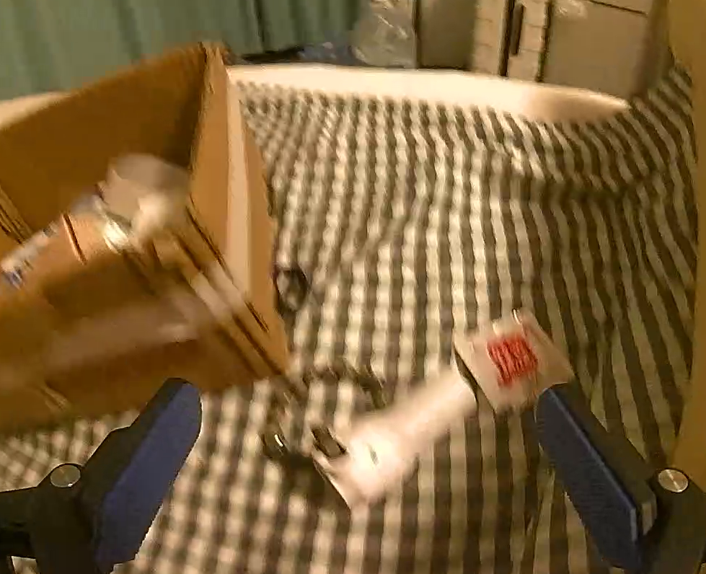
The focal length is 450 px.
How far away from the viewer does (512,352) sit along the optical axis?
28.1 cm

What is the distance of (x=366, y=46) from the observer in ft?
4.71

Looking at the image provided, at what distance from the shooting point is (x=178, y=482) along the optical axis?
0.25m

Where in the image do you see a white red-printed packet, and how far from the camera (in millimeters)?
(506, 358), 278 millimeters

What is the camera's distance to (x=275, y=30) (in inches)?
76.55

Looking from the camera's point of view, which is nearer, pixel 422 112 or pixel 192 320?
pixel 192 320

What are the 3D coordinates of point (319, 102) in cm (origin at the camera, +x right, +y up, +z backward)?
(-3.9, 20.6, -46.5)

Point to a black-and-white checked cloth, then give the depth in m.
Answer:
(443, 210), 0.361 m

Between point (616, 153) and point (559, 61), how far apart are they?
54.54 inches

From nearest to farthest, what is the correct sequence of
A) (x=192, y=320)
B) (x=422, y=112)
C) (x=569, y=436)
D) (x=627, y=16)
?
(x=569, y=436) < (x=192, y=320) < (x=422, y=112) < (x=627, y=16)

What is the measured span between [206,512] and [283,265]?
191 mm

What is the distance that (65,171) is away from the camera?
1.122 feet

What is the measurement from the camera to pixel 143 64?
30.0 cm

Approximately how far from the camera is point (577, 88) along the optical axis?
1475 mm

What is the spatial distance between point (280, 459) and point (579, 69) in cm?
175.3

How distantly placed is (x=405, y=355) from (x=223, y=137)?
0.18m

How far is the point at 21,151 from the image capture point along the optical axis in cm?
30.9

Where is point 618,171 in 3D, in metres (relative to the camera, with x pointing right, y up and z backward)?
(0.244, 0.103, -0.346)

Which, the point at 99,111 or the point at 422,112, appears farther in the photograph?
the point at 422,112
